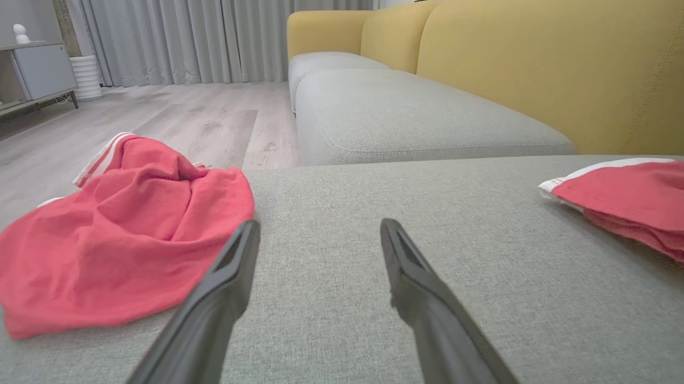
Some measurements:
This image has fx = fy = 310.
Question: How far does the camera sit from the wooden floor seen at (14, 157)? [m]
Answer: Around 1.399 m.

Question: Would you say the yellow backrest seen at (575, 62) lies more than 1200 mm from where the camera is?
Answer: no

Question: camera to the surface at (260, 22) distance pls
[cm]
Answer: That's 324.3 cm.

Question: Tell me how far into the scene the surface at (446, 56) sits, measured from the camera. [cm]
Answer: Estimated at 131.5 cm.

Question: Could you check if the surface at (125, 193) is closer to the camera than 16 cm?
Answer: no

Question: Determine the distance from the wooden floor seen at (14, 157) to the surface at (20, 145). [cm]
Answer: Somewhere around 22.9 cm.

